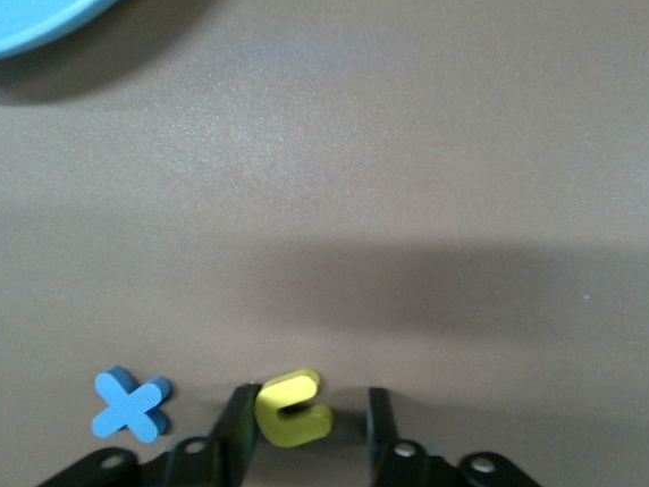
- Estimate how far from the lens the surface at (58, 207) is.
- 15.8 centimeters
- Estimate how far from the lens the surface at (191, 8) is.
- 14.9 centimeters
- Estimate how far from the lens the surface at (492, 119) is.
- 14.3 centimeters
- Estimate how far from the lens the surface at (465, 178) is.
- 14.5 centimeters
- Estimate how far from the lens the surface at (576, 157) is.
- 14.2 centimeters
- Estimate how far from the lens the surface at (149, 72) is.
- 15.2 centimeters
